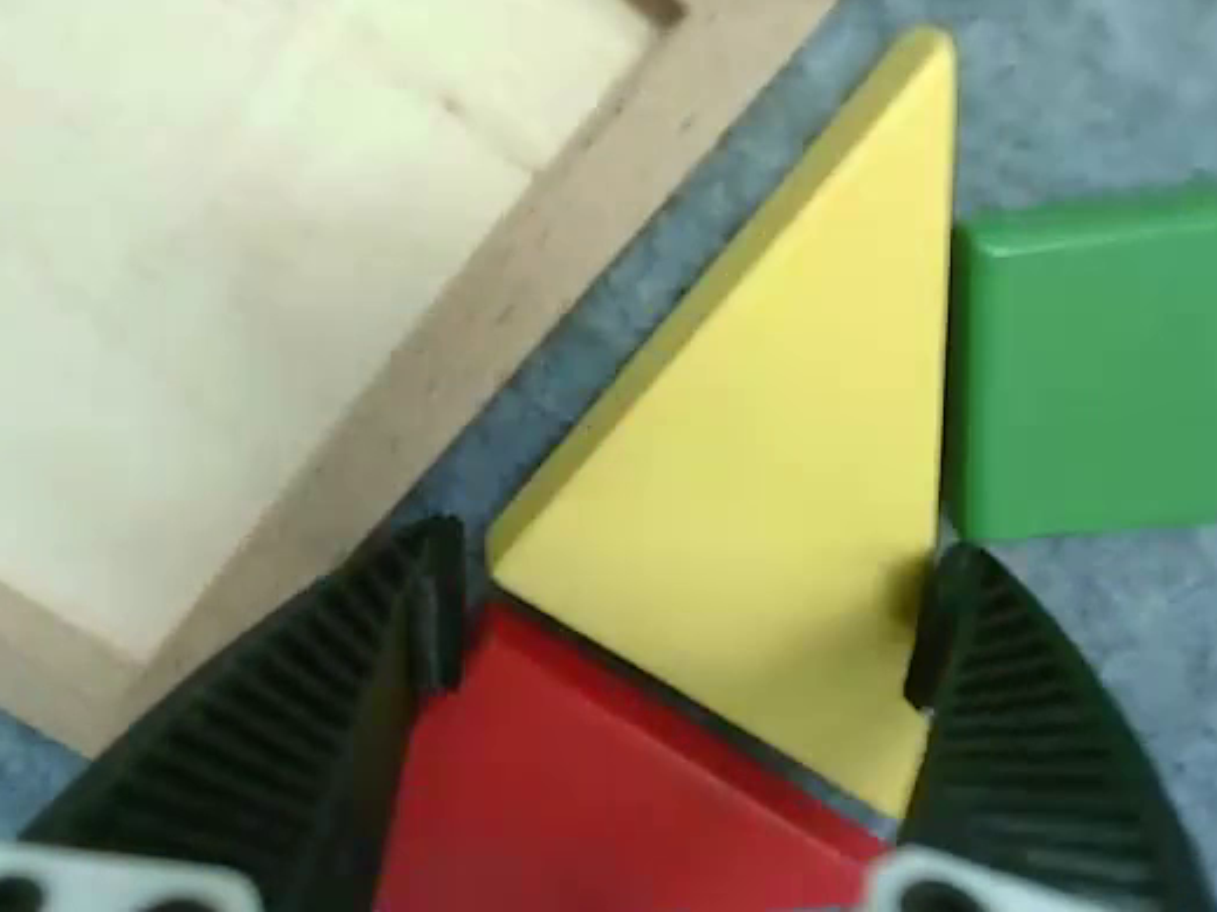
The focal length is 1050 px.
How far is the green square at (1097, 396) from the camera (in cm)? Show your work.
Actual size ≈ 3.6 cm
Edge pixels: (1097, 197), (1097, 532)
Apparent size = 532 - 197 = 335 px
Depth = focal length · actual size / apparent size = 1050 · 3.6 / 335 = 11.3 cm
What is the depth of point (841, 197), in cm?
10.0
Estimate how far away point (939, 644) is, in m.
0.107
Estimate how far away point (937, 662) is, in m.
0.108
